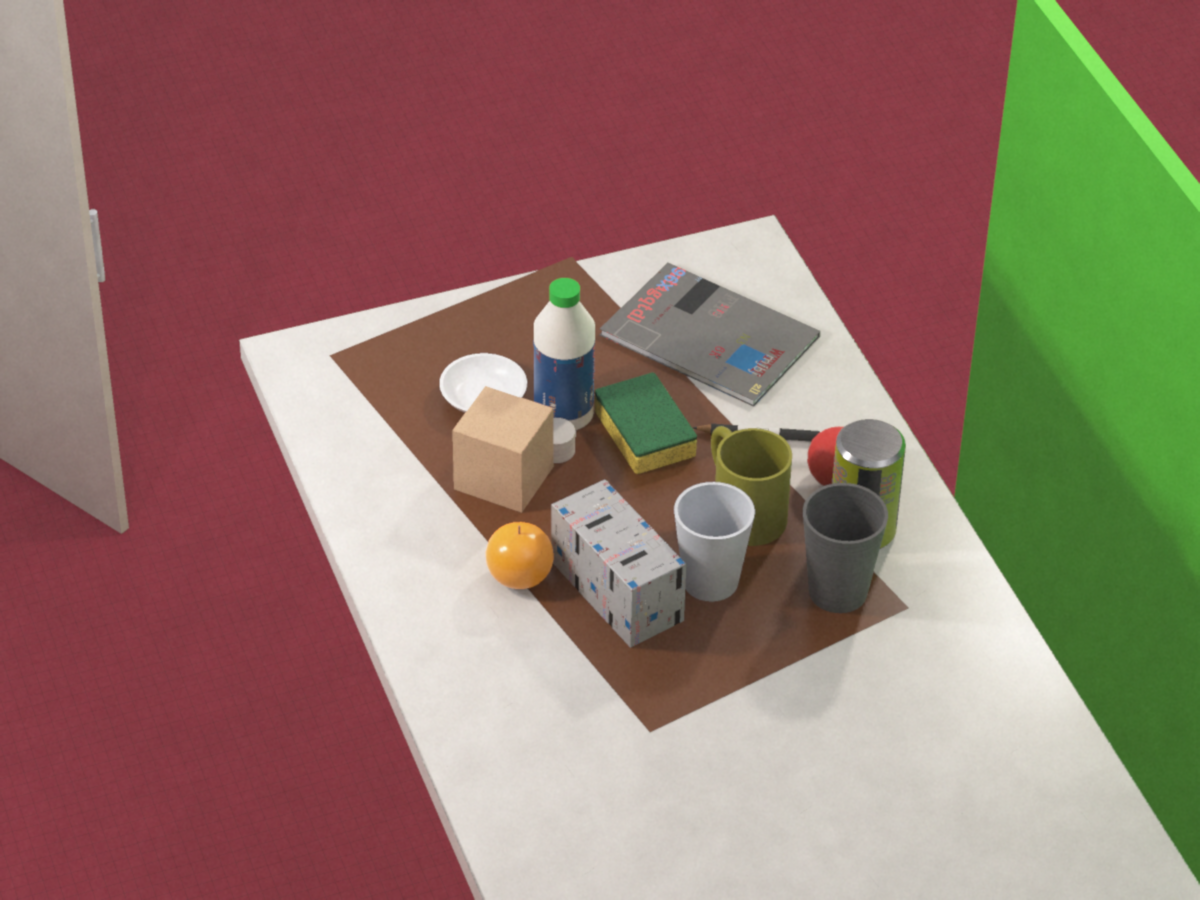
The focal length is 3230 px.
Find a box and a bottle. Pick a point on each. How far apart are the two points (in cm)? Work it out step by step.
Box: at (503, 448), depth ≈ 310.3 cm
Bottle: at (565, 355), depth ≈ 316.4 cm
Difference across the image ≈ 10.9 cm
Depth difference = 316.4 - 310.3 = 6.1 cm
Straight-line distance = √(difference across the image² + depth difference²) = √(10.9² + 6.1²) = 12.5 cm
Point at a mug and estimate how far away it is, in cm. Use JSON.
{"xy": [756, 476], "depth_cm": 315.6}
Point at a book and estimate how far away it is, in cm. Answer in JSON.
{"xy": [710, 333], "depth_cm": 333.1}
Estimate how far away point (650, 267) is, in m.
3.419
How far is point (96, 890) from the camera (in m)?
3.851
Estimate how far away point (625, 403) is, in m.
3.224
